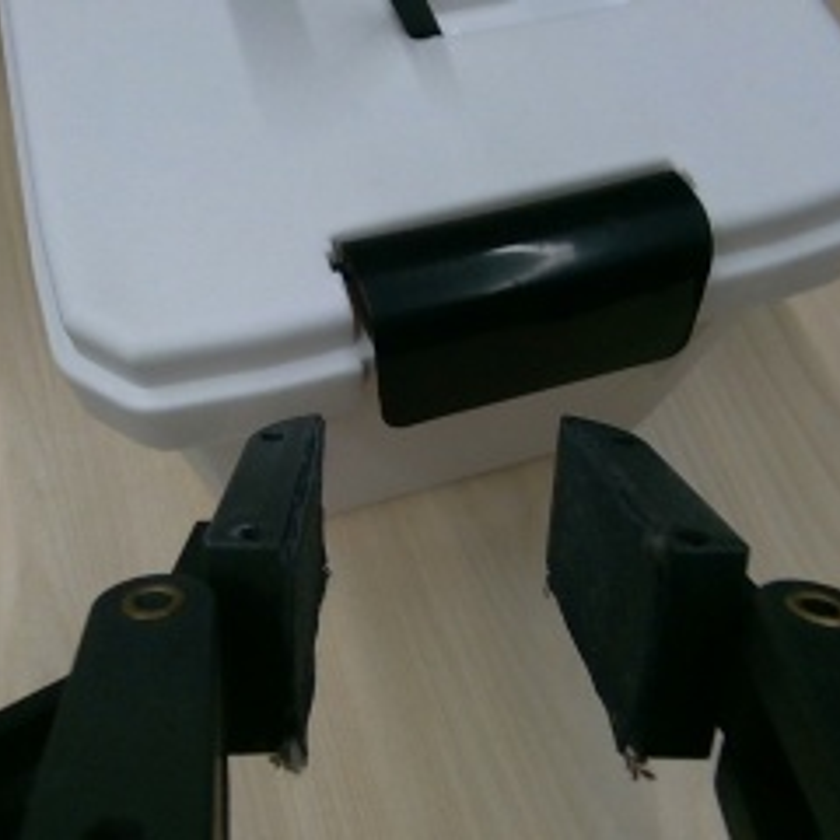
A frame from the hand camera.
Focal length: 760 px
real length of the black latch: 6.6 centimetres
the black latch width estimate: 3.6 centimetres
